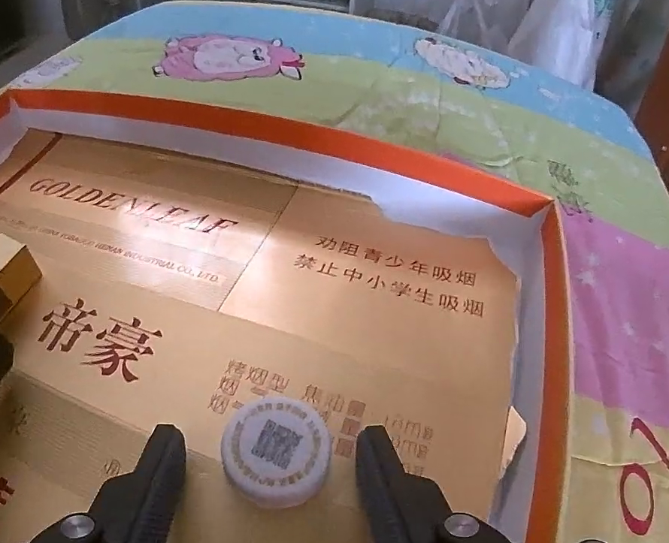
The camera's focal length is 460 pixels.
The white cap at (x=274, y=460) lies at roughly 0.110 m from the camera.
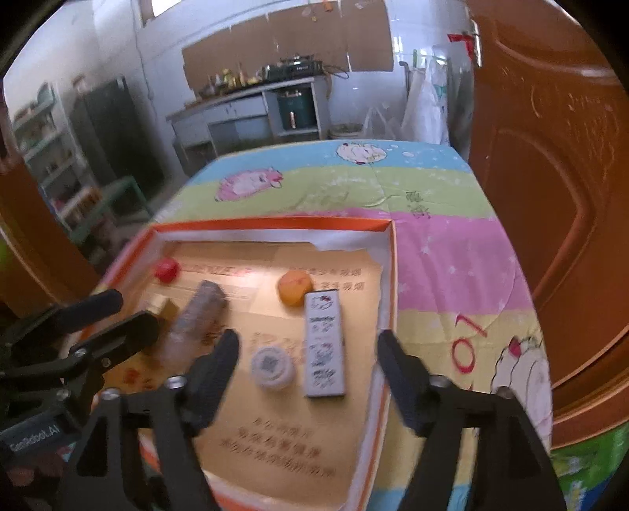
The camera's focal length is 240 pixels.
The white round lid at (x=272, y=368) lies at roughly 0.144 m from the camera.
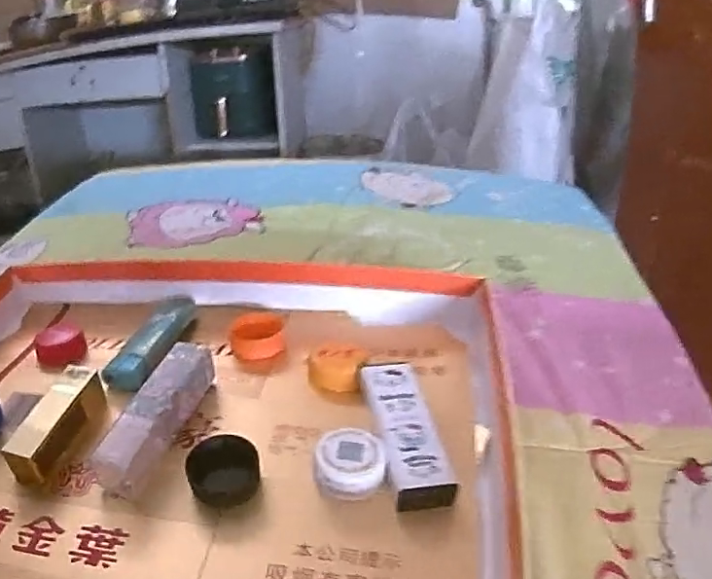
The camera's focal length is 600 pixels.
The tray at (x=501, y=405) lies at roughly 0.249 m from the camera.
